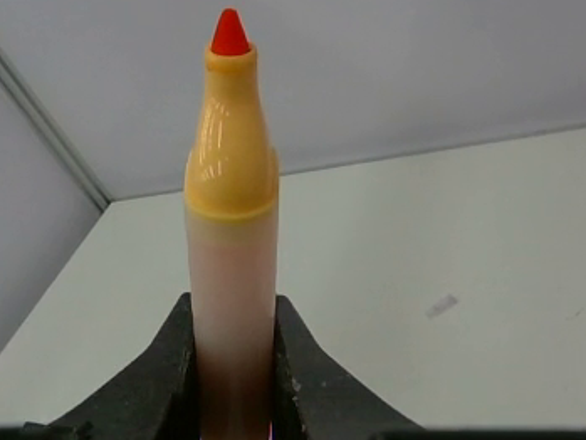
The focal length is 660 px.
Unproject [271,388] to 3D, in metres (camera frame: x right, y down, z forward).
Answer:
(-0.004, 0.030, 0.118)

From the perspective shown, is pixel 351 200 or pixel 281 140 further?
pixel 281 140

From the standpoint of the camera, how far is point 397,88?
0.871 meters

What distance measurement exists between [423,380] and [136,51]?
64.1 centimetres

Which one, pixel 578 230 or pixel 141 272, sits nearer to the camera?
pixel 578 230

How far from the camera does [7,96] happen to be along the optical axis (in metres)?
1.100

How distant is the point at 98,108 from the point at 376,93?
48.2 cm

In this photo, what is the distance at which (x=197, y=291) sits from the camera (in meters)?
0.104

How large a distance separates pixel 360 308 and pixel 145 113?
52.9 centimetres

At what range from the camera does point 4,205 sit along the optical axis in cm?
107.9

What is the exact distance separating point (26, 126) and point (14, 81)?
0.082 meters

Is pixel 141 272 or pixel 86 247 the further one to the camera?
pixel 86 247

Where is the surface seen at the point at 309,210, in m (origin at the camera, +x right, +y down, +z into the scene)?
(0.022, -0.013, 0.910)

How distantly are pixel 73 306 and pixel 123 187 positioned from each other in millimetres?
297

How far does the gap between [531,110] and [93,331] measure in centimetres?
65.5

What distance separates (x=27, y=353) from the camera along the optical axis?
95.1 cm

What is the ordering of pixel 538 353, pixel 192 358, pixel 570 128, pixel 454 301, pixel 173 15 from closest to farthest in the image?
pixel 192 358 < pixel 538 353 < pixel 454 301 < pixel 570 128 < pixel 173 15

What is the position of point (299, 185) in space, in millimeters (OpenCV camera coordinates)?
(8, -51, 971)

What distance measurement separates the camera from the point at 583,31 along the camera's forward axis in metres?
0.744

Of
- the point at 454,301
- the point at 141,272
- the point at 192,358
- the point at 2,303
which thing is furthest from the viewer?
the point at 2,303

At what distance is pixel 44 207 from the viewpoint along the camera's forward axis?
1.150 m

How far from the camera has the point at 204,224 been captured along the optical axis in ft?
0.309

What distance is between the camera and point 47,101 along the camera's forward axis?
1115mm
